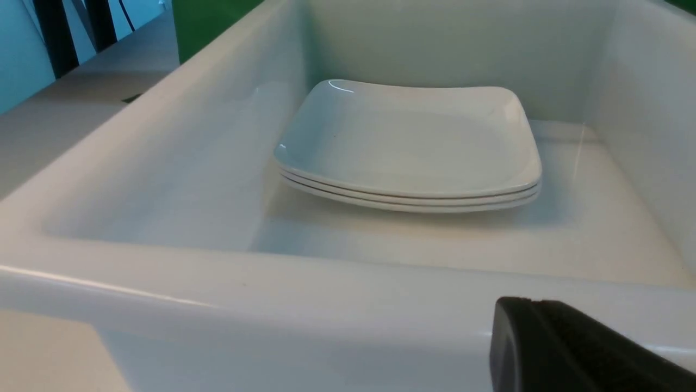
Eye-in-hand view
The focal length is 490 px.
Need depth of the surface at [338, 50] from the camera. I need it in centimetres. I'd say 59.3 centimetres.
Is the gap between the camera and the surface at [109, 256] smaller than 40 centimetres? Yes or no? yes
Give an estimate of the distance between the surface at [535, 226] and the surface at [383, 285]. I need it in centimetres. Just about 29.9 centimetres.
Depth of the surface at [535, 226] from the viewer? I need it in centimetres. Looks like 41.6 centimetres.
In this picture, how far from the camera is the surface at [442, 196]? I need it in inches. About 15.3 inches.
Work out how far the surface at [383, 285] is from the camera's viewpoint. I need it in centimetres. It's roughly 15.5 centimetres from the lens.
